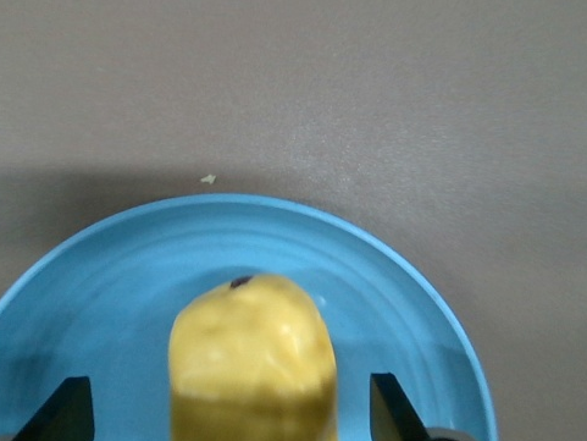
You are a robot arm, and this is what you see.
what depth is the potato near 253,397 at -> It's about 5.8 in away.
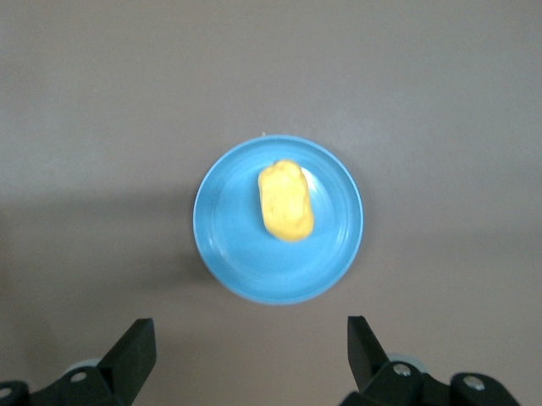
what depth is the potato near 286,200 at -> It's about 14.2 in away.
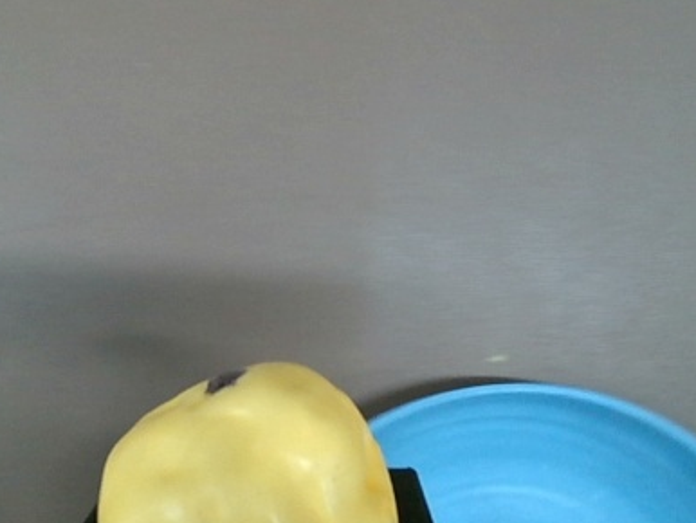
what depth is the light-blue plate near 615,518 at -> It's about 9.7 in away.
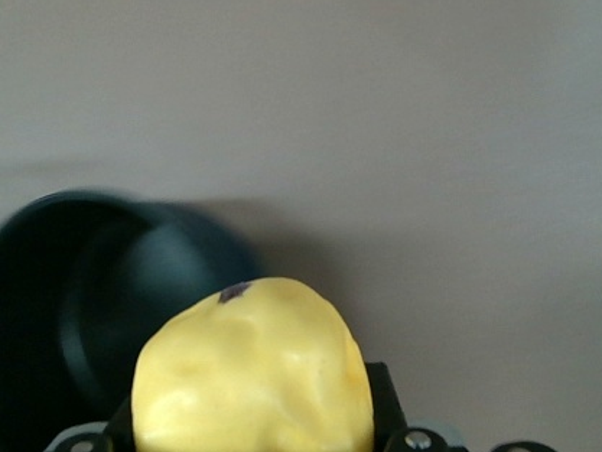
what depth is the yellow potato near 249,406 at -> It's about 4.9 in away.
